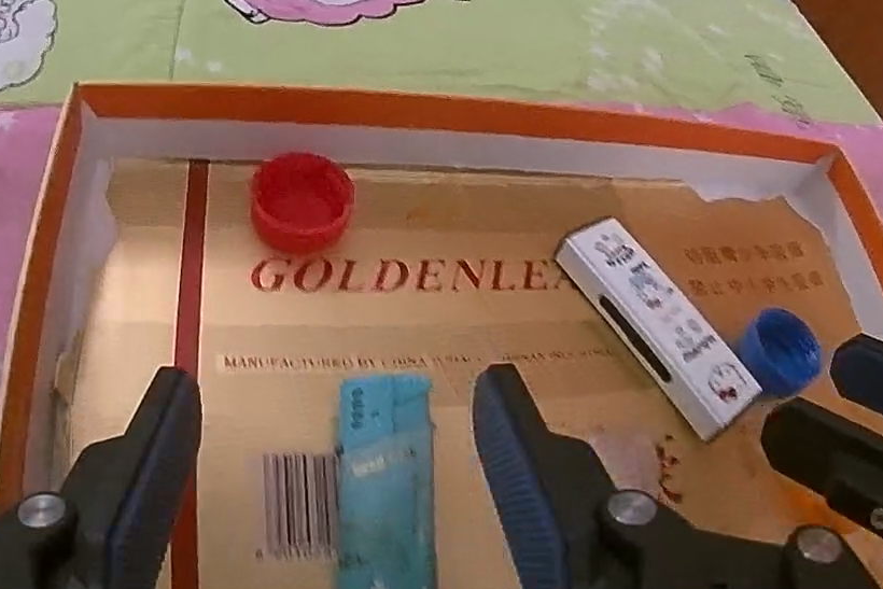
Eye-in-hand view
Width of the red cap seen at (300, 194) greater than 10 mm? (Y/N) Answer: Y
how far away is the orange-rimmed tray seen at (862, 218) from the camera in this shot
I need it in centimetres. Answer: Roughly 21.4 cm.
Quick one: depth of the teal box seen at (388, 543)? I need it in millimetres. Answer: Somewhere near 133 mm.
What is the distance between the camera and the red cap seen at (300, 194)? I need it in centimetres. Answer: Depth: 20.1 cm.
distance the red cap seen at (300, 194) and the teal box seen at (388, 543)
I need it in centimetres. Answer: Around 10.6 cm.
